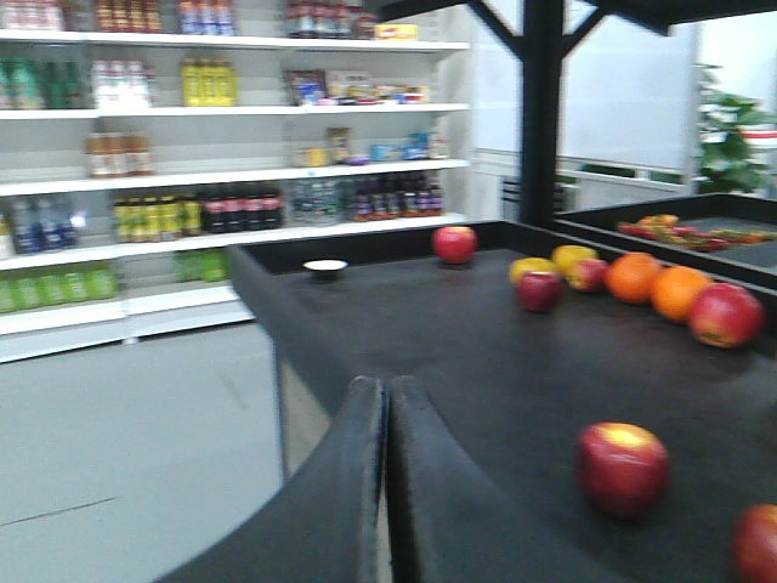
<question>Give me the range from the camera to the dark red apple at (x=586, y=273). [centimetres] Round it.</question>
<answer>About 116 centimetres.</answer>
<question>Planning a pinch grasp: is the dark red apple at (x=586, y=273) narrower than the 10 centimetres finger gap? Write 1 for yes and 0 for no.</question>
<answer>1</answer>
